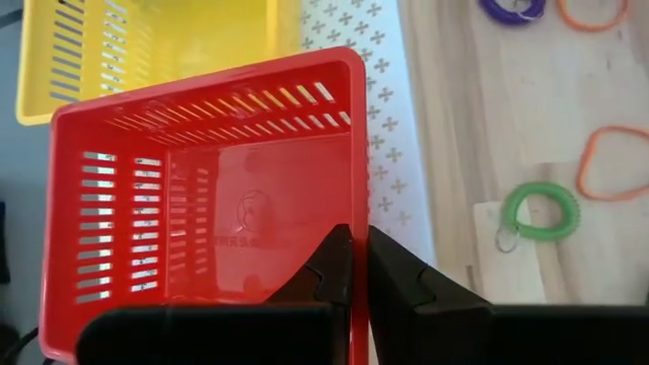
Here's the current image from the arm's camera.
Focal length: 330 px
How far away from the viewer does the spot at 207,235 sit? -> Approx. 6.9 inches
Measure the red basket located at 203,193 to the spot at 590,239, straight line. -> Approx. 11.1 inches
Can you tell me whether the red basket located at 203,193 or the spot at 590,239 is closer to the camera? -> The red basket located at 203,193
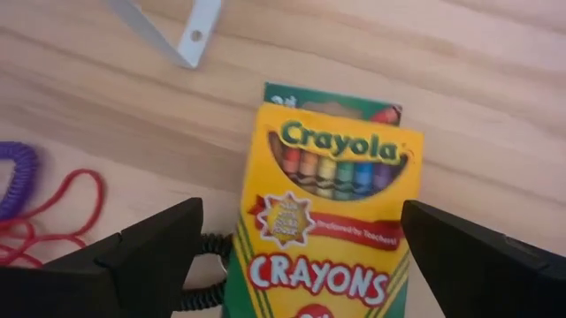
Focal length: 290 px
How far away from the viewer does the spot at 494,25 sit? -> Approx. 5.9 inches
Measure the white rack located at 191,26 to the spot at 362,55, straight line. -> Approx. 3.8 inches
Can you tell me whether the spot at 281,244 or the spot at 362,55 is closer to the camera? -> The spot at 281,244
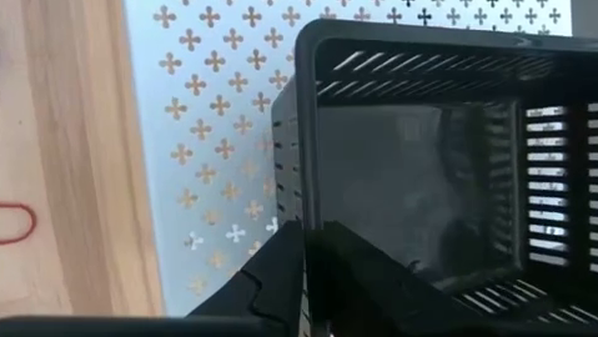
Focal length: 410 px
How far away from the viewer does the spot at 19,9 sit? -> Approx. 9.2 inches
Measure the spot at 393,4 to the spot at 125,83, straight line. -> Approx. 6.9 inches
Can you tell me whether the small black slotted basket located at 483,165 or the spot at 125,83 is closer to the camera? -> The small black slotted basket located at 483,165
